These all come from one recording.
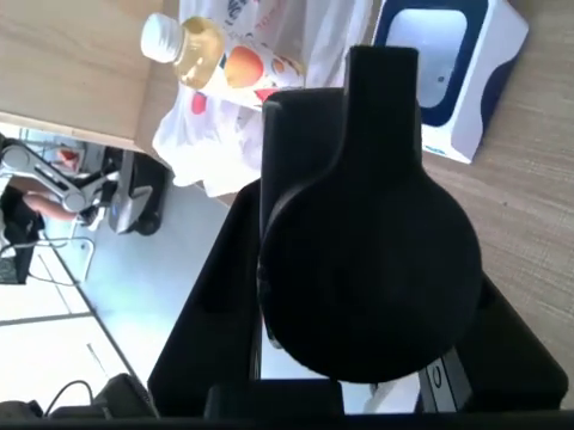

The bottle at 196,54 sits 36.1 centimetres from the camera.
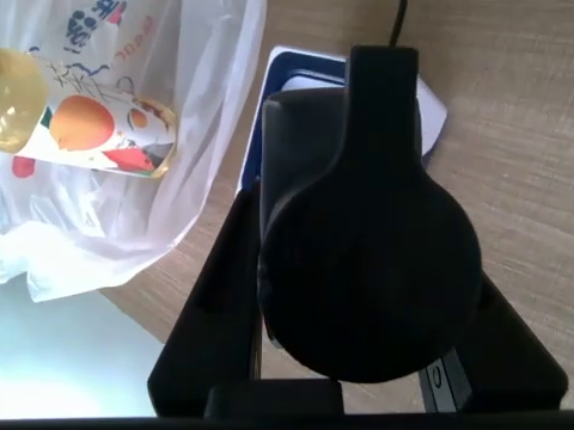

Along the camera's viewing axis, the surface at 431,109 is 22.4 centimetres out.
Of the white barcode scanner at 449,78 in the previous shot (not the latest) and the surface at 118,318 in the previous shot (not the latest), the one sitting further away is the surface at 118,318 in the previous shot (not the latest).
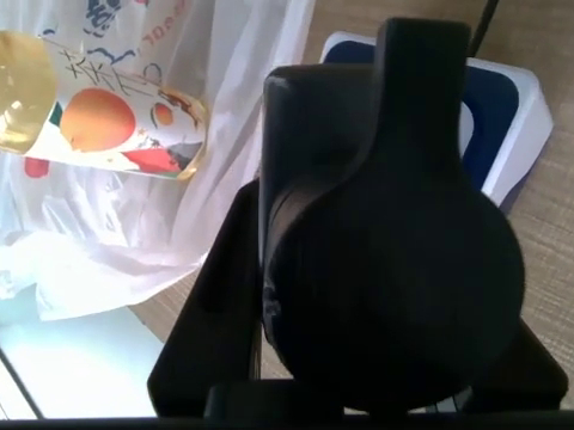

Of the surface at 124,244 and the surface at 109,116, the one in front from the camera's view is the surface at 109,116.
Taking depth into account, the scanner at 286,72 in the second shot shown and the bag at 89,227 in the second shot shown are 21.0 centimetres apart.
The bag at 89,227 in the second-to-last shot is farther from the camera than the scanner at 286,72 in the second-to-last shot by 8.7 centimetres.
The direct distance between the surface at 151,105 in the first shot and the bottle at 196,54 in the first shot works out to 41.9 centimetres.
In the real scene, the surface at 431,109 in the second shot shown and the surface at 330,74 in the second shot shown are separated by 6.2 centimetres, point to point.
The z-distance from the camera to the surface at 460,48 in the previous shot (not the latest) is 23.8 centimetres.
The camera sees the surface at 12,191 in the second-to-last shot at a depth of 30.4 centimetres.
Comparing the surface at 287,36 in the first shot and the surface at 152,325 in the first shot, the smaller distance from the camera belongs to the surface at 287,36 in the first shot.
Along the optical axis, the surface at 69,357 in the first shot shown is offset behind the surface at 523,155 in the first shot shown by 205.7 centimetres.
